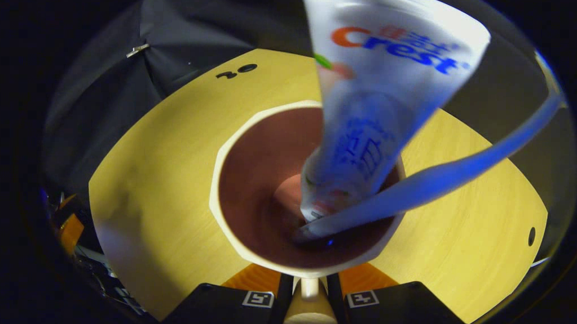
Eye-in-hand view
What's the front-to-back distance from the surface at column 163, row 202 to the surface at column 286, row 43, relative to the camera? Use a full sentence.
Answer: In this image, the surface at column 286, row 43 is behind the surface at column 163, row 202 by roughly 6.8 inches.
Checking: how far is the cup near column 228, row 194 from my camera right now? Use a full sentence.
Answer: The cup near column 228, row 194 lies at roughly 3.0 inches from the camera.
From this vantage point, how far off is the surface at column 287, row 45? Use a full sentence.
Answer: The camera is separated from the surface at column 287, row 45 by 16.0 inches.
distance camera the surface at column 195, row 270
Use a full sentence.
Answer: The surface at column 195, row 270 appears at a camera distance of 6.6 inches.
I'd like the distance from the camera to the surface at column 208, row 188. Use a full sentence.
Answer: Along the camera's viewing axis, the surface at column 208, row 188 is 9.1 inches out.
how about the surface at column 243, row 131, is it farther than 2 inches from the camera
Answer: yes
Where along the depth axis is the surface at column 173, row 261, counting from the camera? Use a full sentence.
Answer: The z-distance from the camera to the surface at column 173, row 261 is 6.9 inches.
